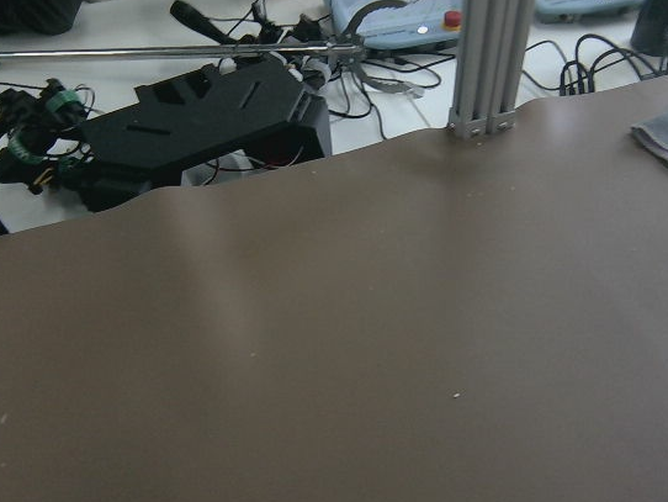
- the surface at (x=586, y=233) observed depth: 52.5 centimetres
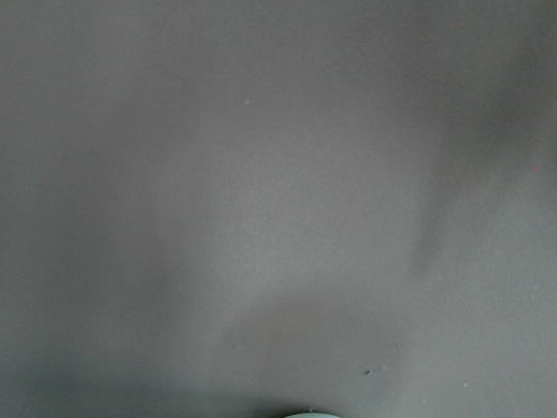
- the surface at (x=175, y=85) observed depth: 15.2 centimetres
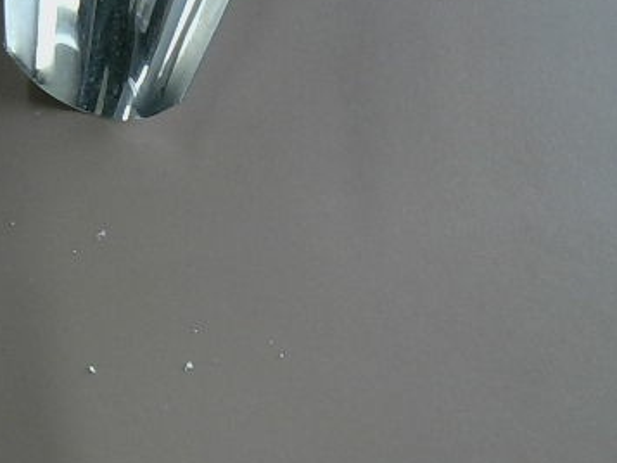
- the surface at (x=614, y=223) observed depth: 34.3 centimetres
